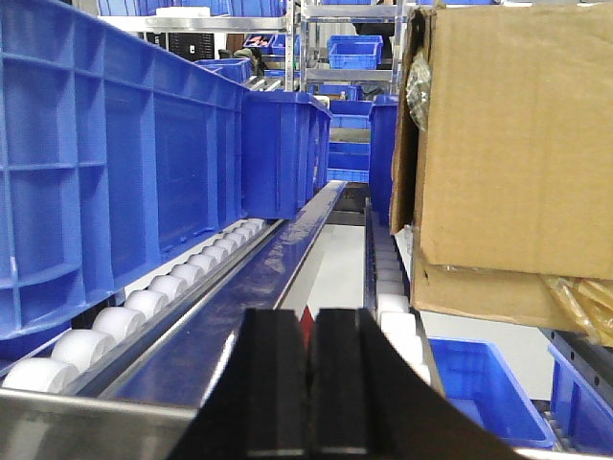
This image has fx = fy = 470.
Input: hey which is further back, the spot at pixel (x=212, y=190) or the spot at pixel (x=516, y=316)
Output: spot at pixel (x=212, y=190)
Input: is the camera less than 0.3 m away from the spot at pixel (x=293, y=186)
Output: No
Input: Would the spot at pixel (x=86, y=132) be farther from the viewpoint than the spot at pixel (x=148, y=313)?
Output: No
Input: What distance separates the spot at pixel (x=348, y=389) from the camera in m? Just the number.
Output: 0.081
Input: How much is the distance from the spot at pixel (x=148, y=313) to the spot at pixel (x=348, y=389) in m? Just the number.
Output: 0.272
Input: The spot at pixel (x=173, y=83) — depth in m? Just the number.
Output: 0.387
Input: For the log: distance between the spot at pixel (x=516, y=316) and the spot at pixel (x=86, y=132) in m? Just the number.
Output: 0.288
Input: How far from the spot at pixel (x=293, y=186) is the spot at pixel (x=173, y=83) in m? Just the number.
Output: 0.288
